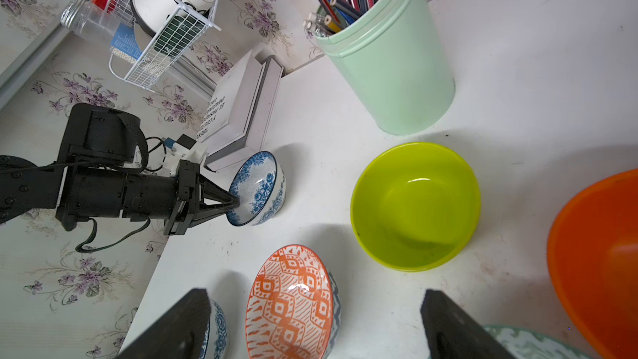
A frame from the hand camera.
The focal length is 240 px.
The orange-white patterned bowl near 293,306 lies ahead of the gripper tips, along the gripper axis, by 12 centimeters.
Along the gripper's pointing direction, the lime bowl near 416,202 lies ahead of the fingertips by 14 centimeters.
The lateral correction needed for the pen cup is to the right.
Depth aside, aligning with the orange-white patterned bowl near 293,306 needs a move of 2 centimeters to the left and 18 centimeters down.
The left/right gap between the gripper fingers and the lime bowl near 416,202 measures 11 centimeters to the right.
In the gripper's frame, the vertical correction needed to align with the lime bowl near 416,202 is 5 centimeters down.
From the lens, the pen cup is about 22 centimeters away.
